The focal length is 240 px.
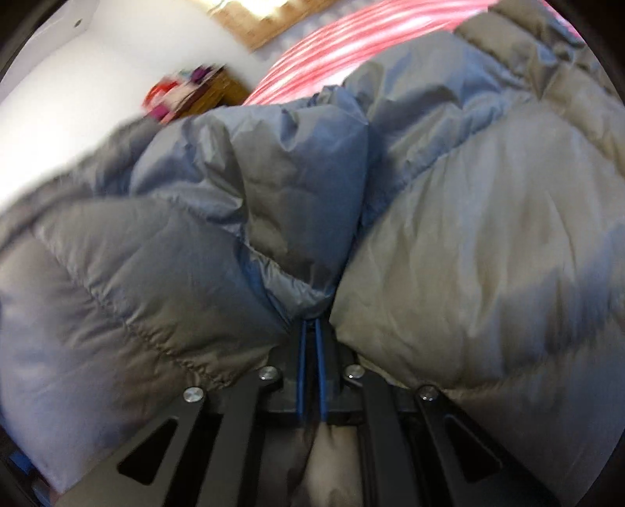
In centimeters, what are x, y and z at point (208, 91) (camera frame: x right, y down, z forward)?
(-78.5, -142.0, 144.1)

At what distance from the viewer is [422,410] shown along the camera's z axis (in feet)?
0.182

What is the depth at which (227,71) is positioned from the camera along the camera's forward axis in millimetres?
1583

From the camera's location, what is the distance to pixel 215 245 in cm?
10.4

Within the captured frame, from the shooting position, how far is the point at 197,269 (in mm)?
99

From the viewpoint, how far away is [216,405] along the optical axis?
61mm

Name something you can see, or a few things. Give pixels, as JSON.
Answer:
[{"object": "jacket", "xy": [449, 234]}]

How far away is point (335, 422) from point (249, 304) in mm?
60

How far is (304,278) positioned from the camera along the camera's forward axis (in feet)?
0.362

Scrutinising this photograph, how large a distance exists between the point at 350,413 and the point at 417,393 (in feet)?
0.073

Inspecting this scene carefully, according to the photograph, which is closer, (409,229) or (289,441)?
(289,441)

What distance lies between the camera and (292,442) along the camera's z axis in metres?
0.063

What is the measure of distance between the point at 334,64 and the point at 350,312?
0.433m

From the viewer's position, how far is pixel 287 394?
6.7 cm

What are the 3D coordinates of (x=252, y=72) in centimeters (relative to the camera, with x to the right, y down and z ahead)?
(-48.6, -180.7, 164.6)

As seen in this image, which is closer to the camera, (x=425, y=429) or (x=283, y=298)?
(x=425, y=429)

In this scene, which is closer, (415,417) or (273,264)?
(415,417)

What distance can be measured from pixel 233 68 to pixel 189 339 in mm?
2488
